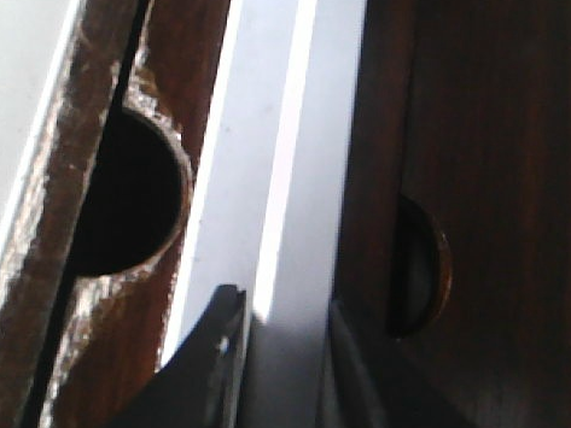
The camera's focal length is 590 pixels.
Prompt: Of the two, the point at (413, 21) and the point at (181, 269), which one is farther back?
Response: That's the point at (413, 21).

Prompt: i need the depth for the point at (234, 234)
A rough figure will do.
Response: Estimated at 13 cm.

Prompt: What's the range from the camera to the point at (249, 421)? A rough figure will do.
Response: It's 10 cm away.

Prompt: Looking at this photo, is the point at (98, 406) or the point at (482, 146) farther from where the picture was taken?
Response: The point at (482, 146) is the farther one.

Prompt: Report the depth value at the point at (464, 314). A rough figure will do.
Response: Around 18 cm.

Prompt: What's the distance between the point at (482, 146) and the point at (234, 234)? A rough figure will do.
Response: Roughly 10 cm in a straight line.

